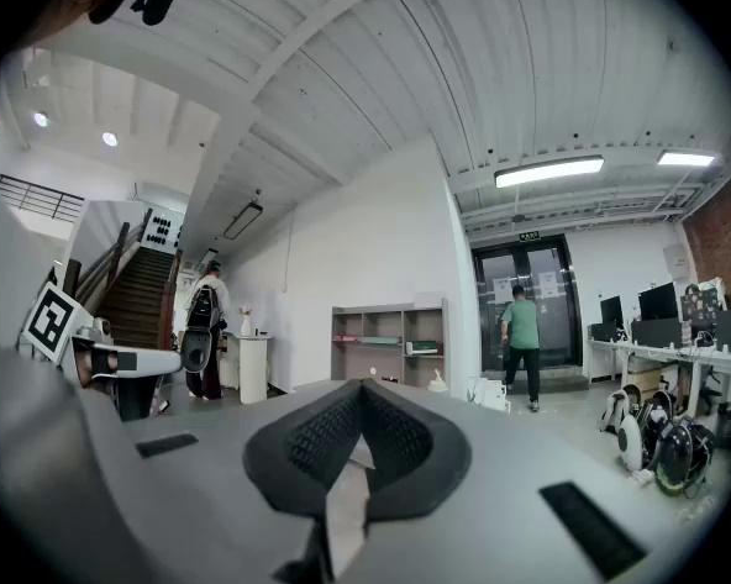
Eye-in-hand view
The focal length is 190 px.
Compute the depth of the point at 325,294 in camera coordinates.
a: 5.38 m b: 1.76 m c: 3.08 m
b

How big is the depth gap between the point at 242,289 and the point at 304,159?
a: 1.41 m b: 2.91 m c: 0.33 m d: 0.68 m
a

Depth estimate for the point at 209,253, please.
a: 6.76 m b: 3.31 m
b

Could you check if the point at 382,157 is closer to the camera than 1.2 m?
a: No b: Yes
a

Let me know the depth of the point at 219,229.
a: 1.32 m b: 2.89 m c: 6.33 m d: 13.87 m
b

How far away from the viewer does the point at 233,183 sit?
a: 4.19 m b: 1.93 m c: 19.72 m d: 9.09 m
b

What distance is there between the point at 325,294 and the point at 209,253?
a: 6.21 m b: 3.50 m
b

